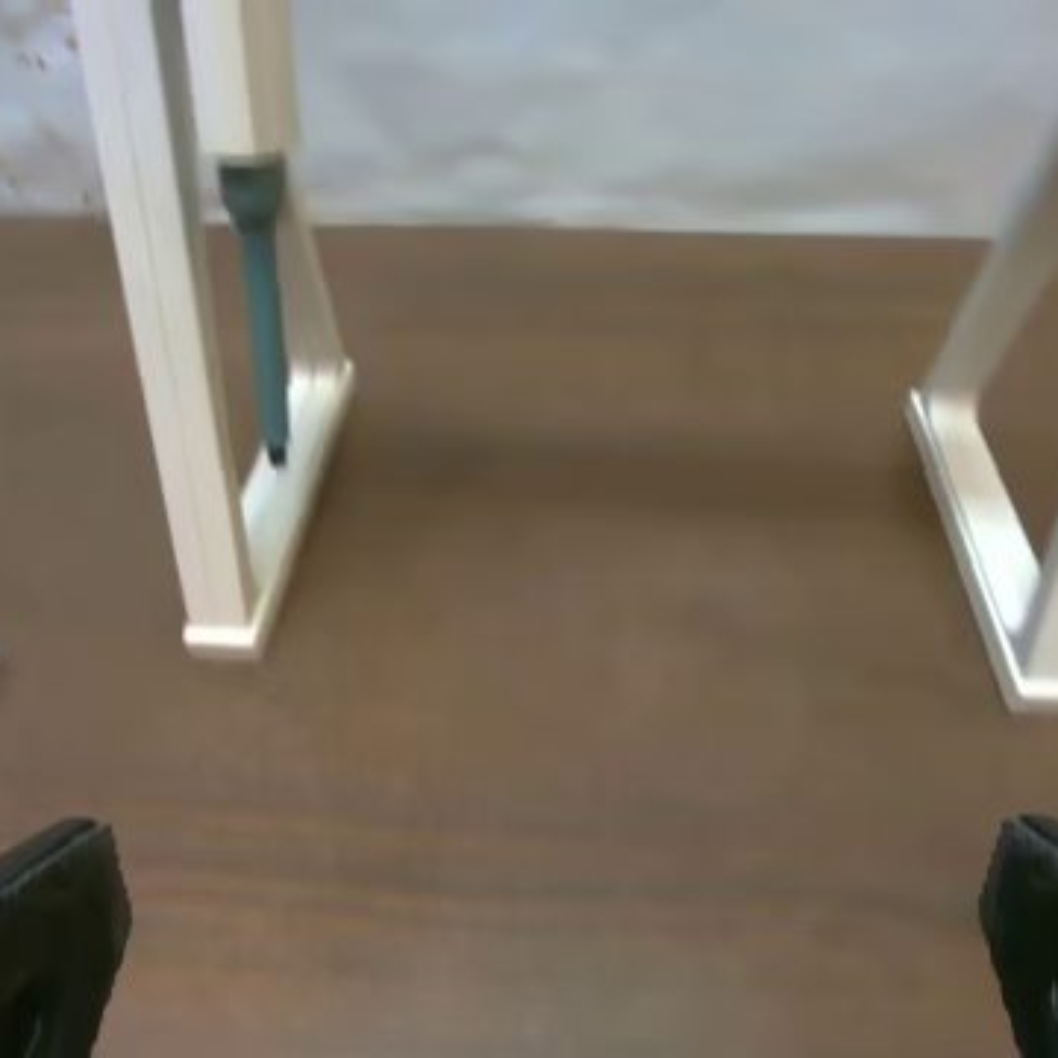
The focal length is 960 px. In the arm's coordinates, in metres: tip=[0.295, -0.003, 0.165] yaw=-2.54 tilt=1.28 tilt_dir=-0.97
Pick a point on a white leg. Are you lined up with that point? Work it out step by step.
White leg: pixel (195, 351)
Where the gripper would land, going straight down: below the image
Gap right in the image: about -0.106 m
Gap up in the image: about 0.182 m
Image right, in the arm's axes = (cos(yaw), sin(yaw)) = (cos(-2.54), sin(-2.54)) = (-0.824, -0.566)
Image up, in the arm's axes = (-sin(yaw), cos(yaw)) = (0.566, -0.824)
Move = gap right * image right + gap up * image up = -0.106 * (-0.824, -0.566) + 0.182 * (0.566, -0.824) = (0.190, -0.090) m
New position = tip + move = (0.295, -0.003) + (0.190, -0.090) = (0.485, -0.093) m
Distance to move = sqrt(0.190^2 + (-0.090)^2) = 0.210 m
Lined up (within 0.02 m)? 0.210 >= 0.02, so no
